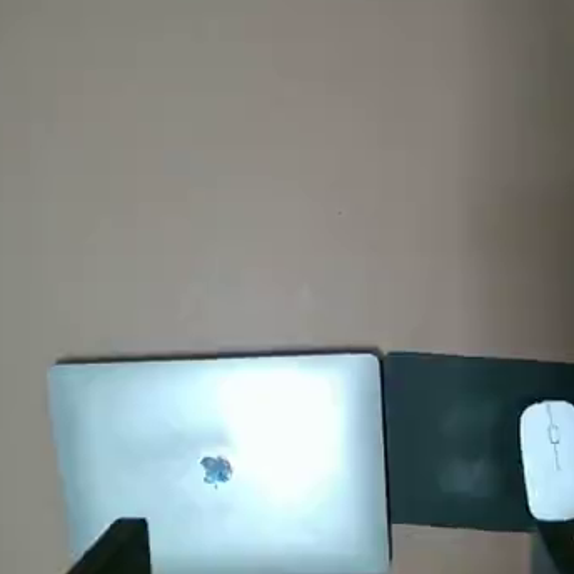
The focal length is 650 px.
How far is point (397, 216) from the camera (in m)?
0.564
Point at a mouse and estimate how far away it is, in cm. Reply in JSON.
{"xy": [556, 461], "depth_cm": 56.4}
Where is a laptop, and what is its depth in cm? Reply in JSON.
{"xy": [249, 459], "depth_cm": 59.1}
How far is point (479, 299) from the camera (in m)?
0.572
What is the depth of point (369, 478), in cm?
58.9
